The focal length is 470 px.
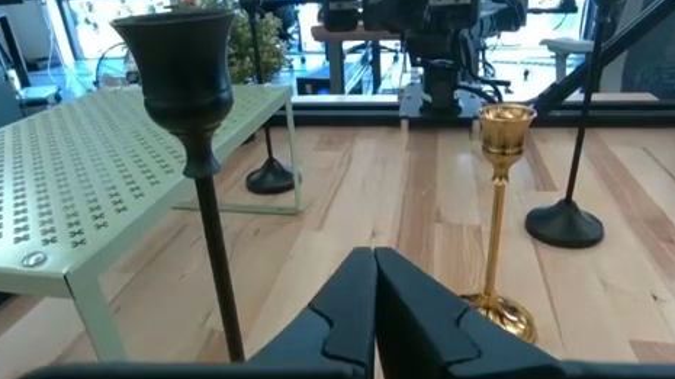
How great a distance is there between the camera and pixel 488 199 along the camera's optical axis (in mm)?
521

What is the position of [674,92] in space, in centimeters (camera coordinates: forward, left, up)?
(78.4, -56.2, 16.3)

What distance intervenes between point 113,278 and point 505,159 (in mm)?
353

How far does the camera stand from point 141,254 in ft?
1.509

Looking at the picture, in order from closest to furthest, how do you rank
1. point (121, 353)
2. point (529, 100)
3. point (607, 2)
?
point (121, 353)
point (607, 2)
point (529, 100)

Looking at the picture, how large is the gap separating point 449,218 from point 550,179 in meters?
0.158

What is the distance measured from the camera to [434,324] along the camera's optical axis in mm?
69

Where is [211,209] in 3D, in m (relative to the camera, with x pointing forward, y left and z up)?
(0.141, 0.038, -0.006)

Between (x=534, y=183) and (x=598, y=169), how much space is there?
0.095 metres

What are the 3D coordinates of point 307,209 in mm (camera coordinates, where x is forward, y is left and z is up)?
(525, 34, -23)

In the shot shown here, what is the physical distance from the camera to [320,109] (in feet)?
2.686

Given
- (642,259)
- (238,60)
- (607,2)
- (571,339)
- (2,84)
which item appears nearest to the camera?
(571,339)

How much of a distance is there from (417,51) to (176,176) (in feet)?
1.599

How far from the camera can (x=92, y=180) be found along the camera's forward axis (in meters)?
0.282

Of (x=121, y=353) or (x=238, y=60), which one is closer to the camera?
(x=121, y=353)

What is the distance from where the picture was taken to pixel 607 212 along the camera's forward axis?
0.479 metres

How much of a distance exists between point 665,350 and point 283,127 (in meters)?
0.614

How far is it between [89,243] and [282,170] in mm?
377

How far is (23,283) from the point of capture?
0.642ft

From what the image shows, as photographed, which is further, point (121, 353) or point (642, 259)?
point (642, 259)

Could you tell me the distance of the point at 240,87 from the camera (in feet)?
1.546

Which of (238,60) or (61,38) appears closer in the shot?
(238,60)

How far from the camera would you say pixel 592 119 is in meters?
0.706
